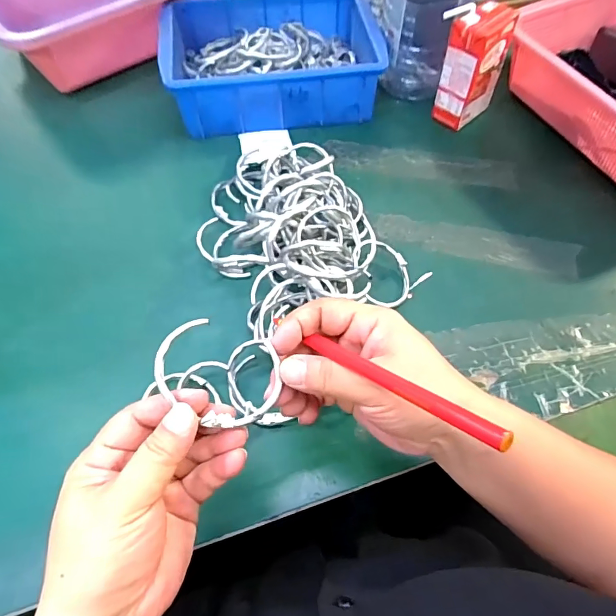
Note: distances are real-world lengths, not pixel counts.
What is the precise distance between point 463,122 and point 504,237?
0.553 ft

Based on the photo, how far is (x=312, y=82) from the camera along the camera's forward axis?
0.474 metres

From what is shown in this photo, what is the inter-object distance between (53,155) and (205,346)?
32.8 cm

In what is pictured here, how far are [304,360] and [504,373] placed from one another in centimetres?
20.7

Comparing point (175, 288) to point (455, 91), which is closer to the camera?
point (175, 288)

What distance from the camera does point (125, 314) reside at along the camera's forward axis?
0.401 m

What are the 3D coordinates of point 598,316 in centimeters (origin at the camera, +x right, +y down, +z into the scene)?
(26.7, 0.8, 38.4)

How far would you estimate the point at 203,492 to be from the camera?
0.787 feet

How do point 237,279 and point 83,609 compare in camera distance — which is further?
point 237,279

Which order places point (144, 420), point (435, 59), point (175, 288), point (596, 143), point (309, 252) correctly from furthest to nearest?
point (435, 59), point (596, 143), point (175, 288), point (309, 252), point (144, 420)

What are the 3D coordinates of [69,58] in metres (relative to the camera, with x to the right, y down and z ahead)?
(-0.273, -0.285, 0.514)

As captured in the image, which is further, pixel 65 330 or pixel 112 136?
pixel 112 136

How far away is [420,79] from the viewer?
540 millimetres

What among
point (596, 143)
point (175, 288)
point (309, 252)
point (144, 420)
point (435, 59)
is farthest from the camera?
point (435, 59)

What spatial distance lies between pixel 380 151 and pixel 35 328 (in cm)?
39.5

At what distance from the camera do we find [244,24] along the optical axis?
0.556 meters

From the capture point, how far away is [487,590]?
0.203m

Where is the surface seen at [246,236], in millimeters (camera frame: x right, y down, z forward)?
(-54, -62, 380)

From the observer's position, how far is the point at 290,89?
1.564 feet

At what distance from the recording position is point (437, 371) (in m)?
0.228

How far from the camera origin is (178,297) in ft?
1.338

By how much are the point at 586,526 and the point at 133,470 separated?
0.808 feet

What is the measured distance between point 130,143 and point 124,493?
452 millimetres
